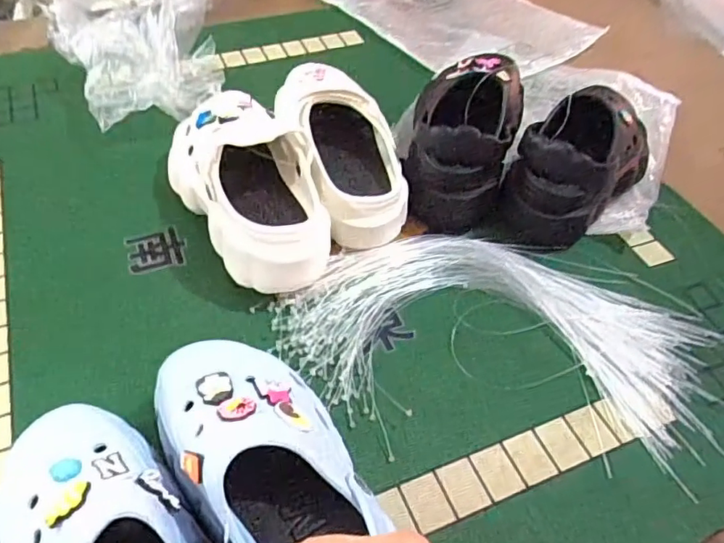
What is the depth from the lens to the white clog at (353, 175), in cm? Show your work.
Edge pixels: (305, 63), (388, 243)
Physical size across the view ≈ 21.3 cm
Size in pixels = √((388 − 305)² + (243 − 63)²) = 198 px
Focal length ≈ 560 px
Distance from the camera = focal length × physical size ÷ size in pixels = 560 × 21.3 ÷ 198 = 60.2 cm
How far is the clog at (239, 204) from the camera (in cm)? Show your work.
Edge pixels: (199, 105), (315, 280)
Physical size across the view ≈ 21.1 cm
Size in pixels = √((315 − 199)² + (280 − 105)²) = 210 px
Distance from the camera = focal length × physical size ÷ size in pixels = 560 × 21.1 ÷ 210 = 56.3 cm
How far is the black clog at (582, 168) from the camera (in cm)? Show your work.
Edge pixels: (503, 229), (632, 105)
Physical size across the view ≈ 19.7 cm
Size in pixels = √((632 − 503)² + (229 − 105)²) = 179 px
Distance from the camera = focal length × physical size ÷ size in pixels = 560 × 19.7 ÷ 179 = 61.6 cm
